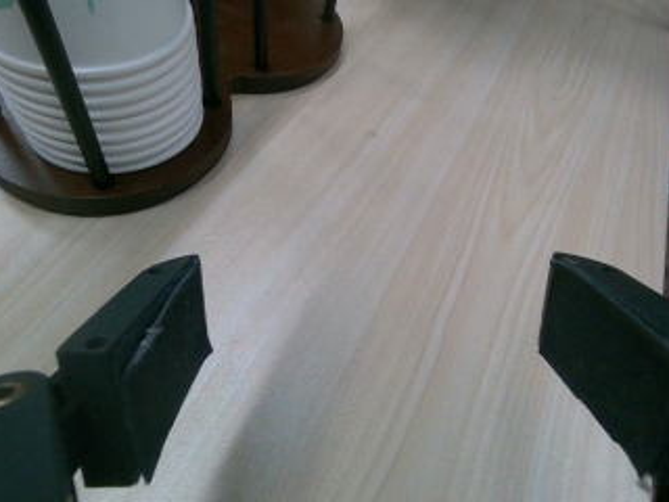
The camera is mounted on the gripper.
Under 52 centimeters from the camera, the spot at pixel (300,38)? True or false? true
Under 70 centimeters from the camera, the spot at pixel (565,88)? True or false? true
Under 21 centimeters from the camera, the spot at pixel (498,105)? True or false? false
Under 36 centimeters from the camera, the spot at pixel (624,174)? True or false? true
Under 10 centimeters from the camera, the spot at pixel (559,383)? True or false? false
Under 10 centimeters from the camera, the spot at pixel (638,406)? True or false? true
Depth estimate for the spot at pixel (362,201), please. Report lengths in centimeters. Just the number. 20.3
